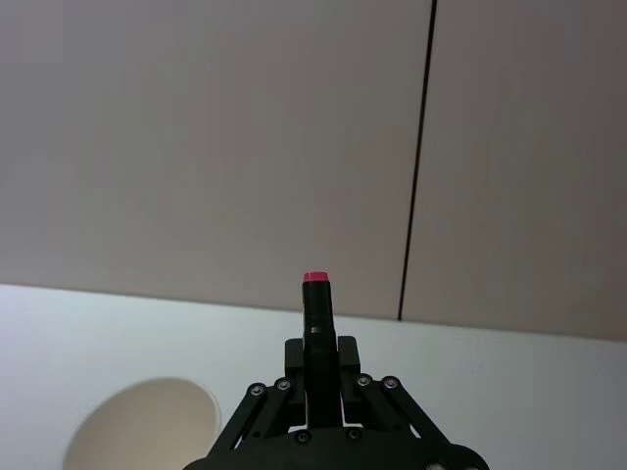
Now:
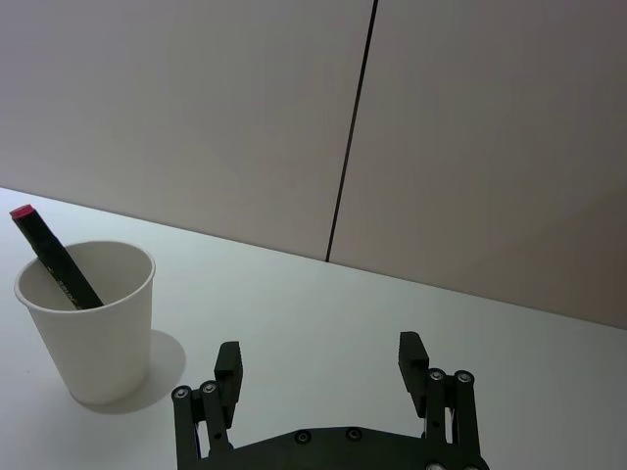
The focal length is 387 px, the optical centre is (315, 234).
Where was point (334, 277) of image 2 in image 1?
[414, 340]
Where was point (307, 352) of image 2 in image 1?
hidden
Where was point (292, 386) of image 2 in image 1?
out of view
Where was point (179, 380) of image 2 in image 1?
out of view
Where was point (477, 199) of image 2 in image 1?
[568, 234]
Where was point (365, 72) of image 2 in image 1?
[423, 118]
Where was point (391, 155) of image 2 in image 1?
[462, 201]
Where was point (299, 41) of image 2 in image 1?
[343, 97]
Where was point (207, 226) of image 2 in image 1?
[264, 300]
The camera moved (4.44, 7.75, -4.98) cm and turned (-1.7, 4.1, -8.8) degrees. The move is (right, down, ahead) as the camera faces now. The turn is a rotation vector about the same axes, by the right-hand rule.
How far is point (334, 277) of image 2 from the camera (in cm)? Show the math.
In image 1: (414, 340)
Lens distortion: small
Without the rotation = (414, 340) rotated by (1.7, -4.1, 8.8) degrees = (368, 338)
Disparity in y = 338 - 277 = 61 px
Pixels from centre = 338 - 234 = 104 px
Depth = (focal length * move down - pixels from centre * move ahead) / disparity = (387 * 7.75 - 104 * (-4.98)) / 61 = (2999.25 - (-517.92)) / 61 = 3517.17 / 61 = 57.7 cm
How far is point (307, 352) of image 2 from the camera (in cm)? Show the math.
In image 1: hidden, so can't triangulate
Depth ~ 45.8 cm
